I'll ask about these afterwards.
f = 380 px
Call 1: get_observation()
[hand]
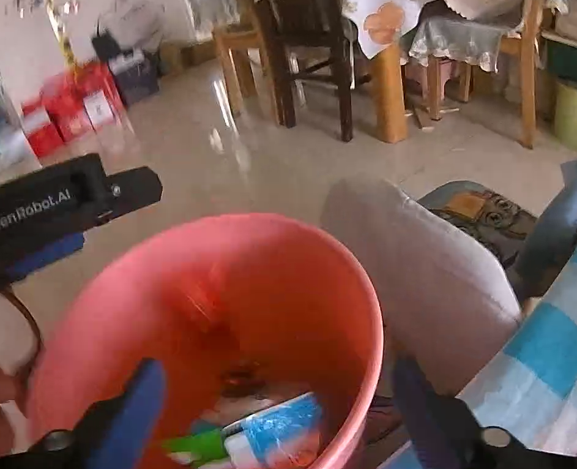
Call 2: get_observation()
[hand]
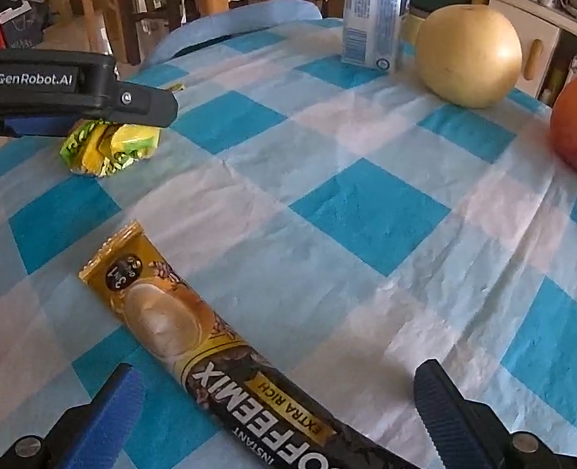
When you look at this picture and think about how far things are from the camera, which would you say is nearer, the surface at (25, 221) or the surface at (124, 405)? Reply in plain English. Between the surface at (25, 221) and the surface at (124, 405), the one more in the foreground is the surface at (124, 405).
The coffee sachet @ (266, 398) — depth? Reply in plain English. Measured from the camera, the coffee sachet @ (266, 398) is 9.9 centimeters away.
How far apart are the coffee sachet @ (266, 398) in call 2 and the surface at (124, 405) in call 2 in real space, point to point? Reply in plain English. As the crow flies, the coffee sachet @ (266, 398) in call 2 to the surface at (124, 405) in call 2 is 4.1 centimeters.
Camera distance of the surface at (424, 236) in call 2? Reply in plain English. The surface at (424, 236) in call 2 sits 15.5 centimeters from the camera.
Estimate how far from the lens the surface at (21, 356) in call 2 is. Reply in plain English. From where the picture was taken, the surface at (21, 356) in call 2 is about 11.6 centimeters away.
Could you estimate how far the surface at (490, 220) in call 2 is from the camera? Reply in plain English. Relative to the camera, the surface at (490, 220) in call 2 sits at a depth of 16.3 centimeters.
